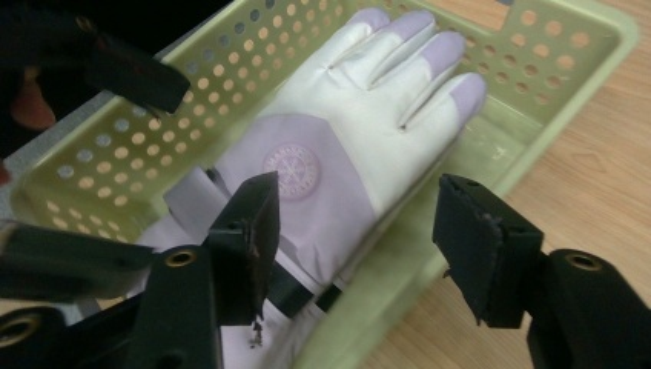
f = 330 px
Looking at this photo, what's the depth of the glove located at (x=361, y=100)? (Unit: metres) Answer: Seen from the camera, the glove located at (x=361, y=100) lies at a depth of 0.179 m.
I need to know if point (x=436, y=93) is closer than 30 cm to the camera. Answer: Yes.
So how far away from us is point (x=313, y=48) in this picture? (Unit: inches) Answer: The camera sees point (x=313, y=48) at a depth of 11.7 in.
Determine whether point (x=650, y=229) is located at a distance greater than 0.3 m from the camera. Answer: No.
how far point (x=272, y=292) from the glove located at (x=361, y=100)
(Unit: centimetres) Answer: A straight line from point (x=272, y=292) to the glove located at (x=361, y=100) would be 10.8 cm long.
